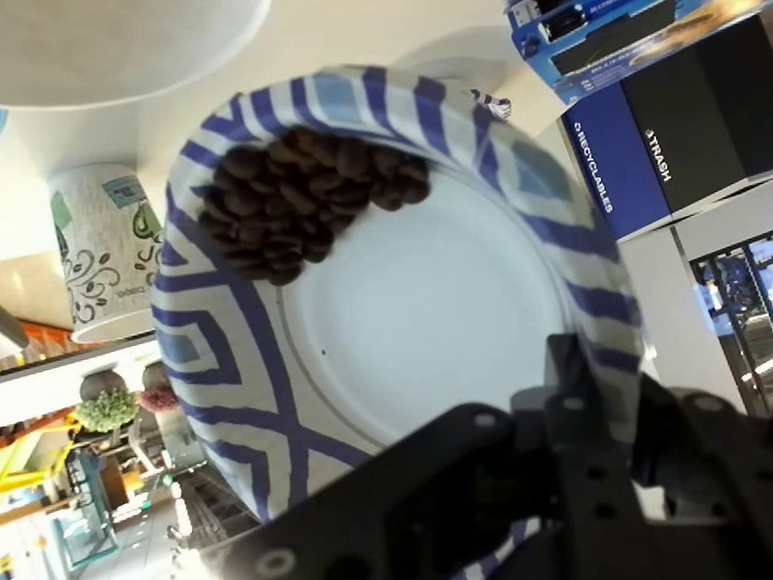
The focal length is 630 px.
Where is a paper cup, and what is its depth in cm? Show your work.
Pixel: (106, 222)
Endpoints: (97, 164), (125, 337)
Span in the image = √((125 - 97)² + (337 - 164)²) = 175 px
Physical span ≈ 12.7 cm
Distance from the camera = focal length × physical span / span in the image = 630 × 12.7 / 175 = 45.7 cm
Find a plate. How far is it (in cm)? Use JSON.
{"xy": [320, 364], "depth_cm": 22.2}
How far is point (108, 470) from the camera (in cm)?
553.4
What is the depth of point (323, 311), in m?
0.218
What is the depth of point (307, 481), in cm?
21.0
